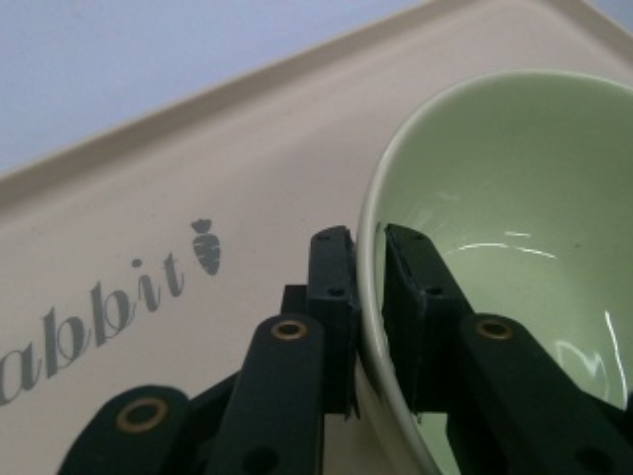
please estimate depth for the tray at (82, 238) 13.2cm
Need depth of the bowl at (576, 228) from the camera. 13.1cm
The surface at (36, 167) — depth? 13.1cm
Out of the surface at (8, 204) and the surface at (529, 72), which one is the farther away? the surface at (8, 204)
